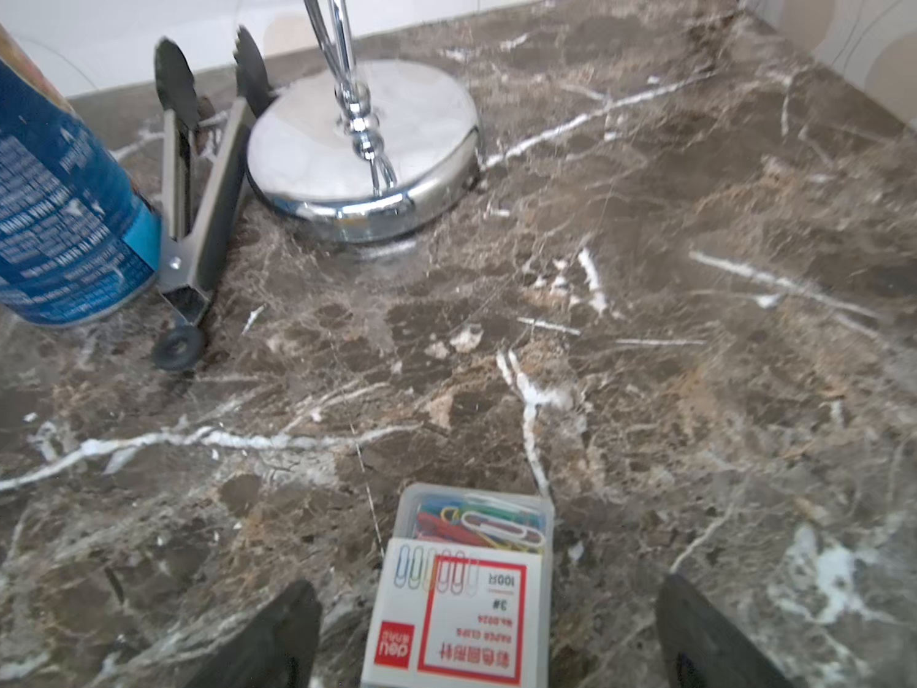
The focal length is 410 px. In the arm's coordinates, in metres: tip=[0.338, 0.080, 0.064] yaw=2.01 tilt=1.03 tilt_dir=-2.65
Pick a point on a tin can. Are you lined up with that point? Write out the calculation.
Tin can: pixel (22, 205)
Spot straight below the gripper: (500, 610)
Error right in the image ≈ -0.193 m
Error up in the image ≈ 0.132 m
Image right, in the arm's axes = (cos(yaw), sin(yaw)) = (cos(2.01), sin(2.01)) = (-0.425, 0.905)
Image up, in the arm's axes = (-sin(yaw), cos(yaw)) = (-0.905, -0.425)
Move = error right × image right + error up × image up = -0.193 × (-0.425, 0.905) + 0.132 × (-0.905, -0.425) = (-0.037, -0.231) m
Goal = tip + move = (0.338, 0.080) + (-0.037, -0.231) = (0.301, -0.151) m
Distance to move = √((-0.037)² + (-0.231)²) = 0.234 m
Lined up (within 0.02 m)? 0.234 ≥ 0.02, so no
